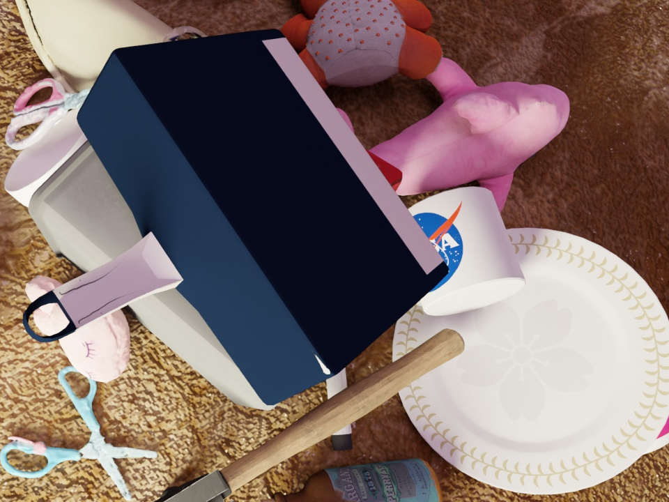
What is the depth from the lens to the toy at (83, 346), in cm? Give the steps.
Edges: (25, 291), (130, 341)
Actual size parallel to the image plane ≈ 10.1 cm
Apparent size = √((130 − 25)² + (341 − 291)²) = 116 px
Focal length ≈ 640 px
Distance from the camera = focal length × actual size / apparent size = 640 × 10.1 / 116 = 55.7 cm
